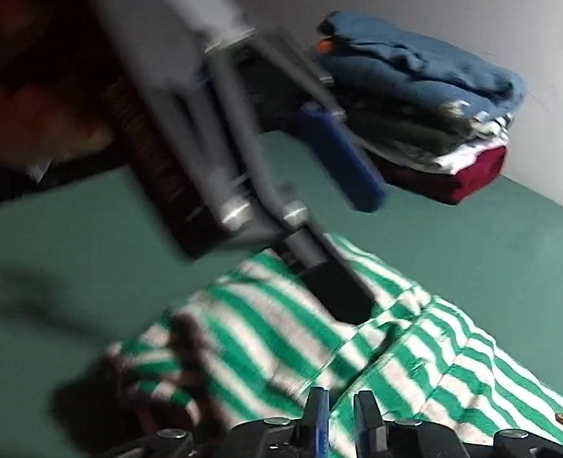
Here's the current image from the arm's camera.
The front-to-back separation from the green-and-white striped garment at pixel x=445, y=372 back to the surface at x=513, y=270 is 22.8 centimeters.
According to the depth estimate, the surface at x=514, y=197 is 61.3 centimeters from the camera.
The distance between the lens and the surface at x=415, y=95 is 51.6 centimeters.
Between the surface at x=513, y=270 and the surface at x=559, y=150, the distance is 28.9 centimeters.
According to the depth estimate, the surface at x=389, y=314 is 24.1 centimeters from the camera.
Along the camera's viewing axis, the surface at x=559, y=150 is 61.7 centimeters out.
